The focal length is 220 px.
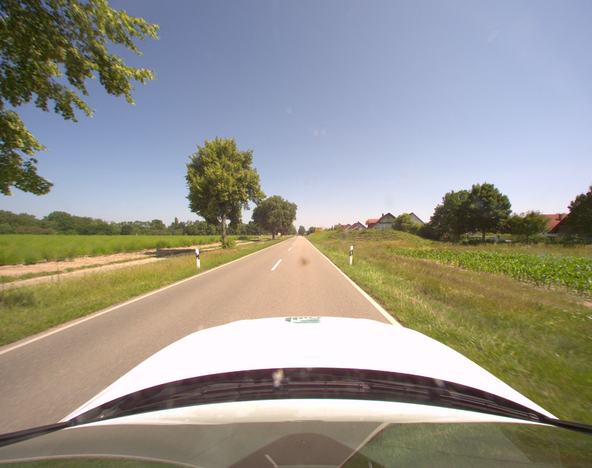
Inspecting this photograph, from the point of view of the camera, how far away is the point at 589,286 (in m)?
6.86

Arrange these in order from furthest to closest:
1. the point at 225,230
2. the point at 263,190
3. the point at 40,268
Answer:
the point at 263,190 > the point at 225,230 > the point at 40,268

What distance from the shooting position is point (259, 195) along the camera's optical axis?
2214 centimetres

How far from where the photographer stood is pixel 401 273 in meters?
7.83

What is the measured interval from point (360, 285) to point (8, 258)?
65.9 ft

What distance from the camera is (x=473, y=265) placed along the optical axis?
1076cm

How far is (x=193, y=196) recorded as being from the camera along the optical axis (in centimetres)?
1856

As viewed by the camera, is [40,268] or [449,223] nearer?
[40,268]

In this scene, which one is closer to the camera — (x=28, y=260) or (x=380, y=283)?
(x=380, y=283)

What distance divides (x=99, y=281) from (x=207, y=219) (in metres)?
15.8

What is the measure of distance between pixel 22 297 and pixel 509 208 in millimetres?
51757

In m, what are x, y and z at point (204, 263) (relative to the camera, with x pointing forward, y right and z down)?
(12.34, -5.35, 1.71)

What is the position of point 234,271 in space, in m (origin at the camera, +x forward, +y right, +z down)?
(9.44, -2.81, 1.65)

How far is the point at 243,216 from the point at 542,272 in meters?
24.1

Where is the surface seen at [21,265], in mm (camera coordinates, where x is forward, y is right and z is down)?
(12906, -16245, 1883)

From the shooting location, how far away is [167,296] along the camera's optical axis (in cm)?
582

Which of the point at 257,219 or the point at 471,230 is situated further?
the point at 257,219

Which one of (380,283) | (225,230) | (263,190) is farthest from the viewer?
(263,190)

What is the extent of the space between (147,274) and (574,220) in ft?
186

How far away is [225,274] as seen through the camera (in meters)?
8.74

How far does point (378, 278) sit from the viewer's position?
275 inches

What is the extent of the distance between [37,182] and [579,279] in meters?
15.9

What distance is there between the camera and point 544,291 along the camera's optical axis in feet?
22.2
